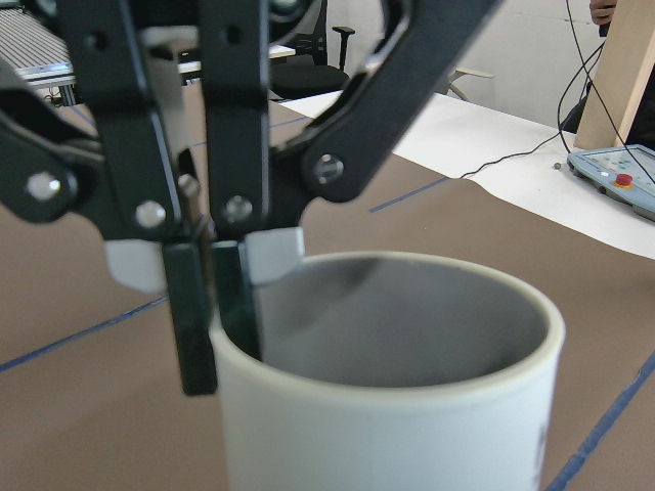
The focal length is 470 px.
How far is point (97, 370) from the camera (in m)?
0.453
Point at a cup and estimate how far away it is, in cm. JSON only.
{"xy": [403, 377], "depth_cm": 16.5}
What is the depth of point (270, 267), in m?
0.116
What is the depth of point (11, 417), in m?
0.408
